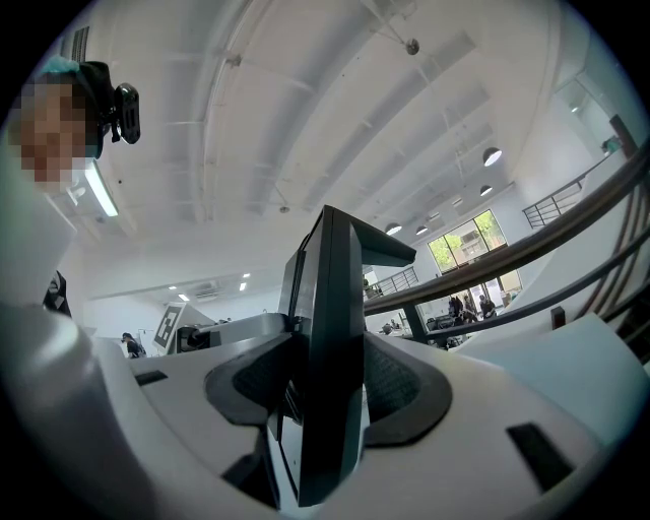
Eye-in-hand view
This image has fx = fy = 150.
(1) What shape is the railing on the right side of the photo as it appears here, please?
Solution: Long and curved
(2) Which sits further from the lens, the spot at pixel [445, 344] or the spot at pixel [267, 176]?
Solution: It would be the spot at pixel [445, 344].
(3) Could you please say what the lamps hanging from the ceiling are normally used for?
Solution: Lighting the room
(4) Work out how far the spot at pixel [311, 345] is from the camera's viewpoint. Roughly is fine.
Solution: The camera is 0.1 m from the spot at pixel [311, 345].
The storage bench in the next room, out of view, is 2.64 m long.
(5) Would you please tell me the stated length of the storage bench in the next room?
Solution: The storage bench is stated to be 2.64 m long.
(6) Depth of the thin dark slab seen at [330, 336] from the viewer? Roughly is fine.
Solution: About 0.1 m from the camera.
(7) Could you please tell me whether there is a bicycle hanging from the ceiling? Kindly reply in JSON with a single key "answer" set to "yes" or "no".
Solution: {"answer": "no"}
